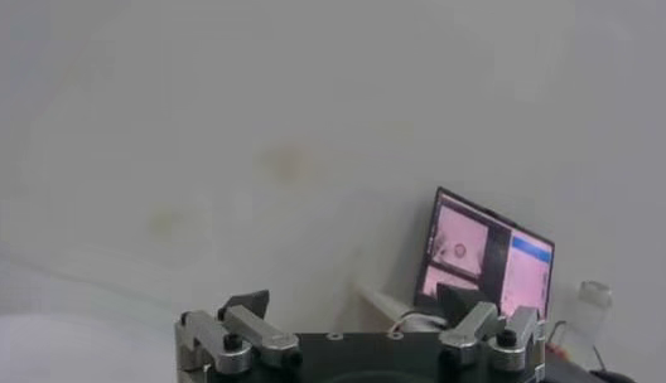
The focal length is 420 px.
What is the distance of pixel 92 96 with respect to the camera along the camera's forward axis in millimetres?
691

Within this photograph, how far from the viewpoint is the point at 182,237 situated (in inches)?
29.12

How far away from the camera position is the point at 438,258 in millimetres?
828

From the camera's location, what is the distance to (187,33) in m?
0.72

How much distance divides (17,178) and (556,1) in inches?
43.92

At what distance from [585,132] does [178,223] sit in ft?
3.10

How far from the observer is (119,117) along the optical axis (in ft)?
2.30

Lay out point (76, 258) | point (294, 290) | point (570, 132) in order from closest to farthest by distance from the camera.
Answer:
point (76, 258) → point (294, 290) → point (570, 132)

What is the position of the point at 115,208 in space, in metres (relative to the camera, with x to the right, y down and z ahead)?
(-0.368, 0.029, 0.702)

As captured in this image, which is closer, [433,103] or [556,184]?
[433,103]

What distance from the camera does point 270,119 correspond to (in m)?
0.77

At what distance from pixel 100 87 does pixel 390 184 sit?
556 millimetres

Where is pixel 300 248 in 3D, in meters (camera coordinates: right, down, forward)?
(-0.063, 0.112, 0.813)

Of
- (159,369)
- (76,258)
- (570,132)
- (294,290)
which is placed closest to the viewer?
(159,369)

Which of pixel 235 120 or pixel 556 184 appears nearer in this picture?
pixel 235 120

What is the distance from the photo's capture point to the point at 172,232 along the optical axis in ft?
2.41

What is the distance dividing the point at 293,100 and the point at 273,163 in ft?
0.40

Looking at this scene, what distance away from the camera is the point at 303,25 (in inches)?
30.28

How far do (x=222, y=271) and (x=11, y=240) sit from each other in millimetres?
334

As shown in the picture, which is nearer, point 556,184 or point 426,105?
point 426,105

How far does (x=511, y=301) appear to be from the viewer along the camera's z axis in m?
0.89

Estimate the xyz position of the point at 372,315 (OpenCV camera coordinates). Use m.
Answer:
(0.077, 0.239, 0.796)

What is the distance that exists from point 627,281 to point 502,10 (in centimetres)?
78.0
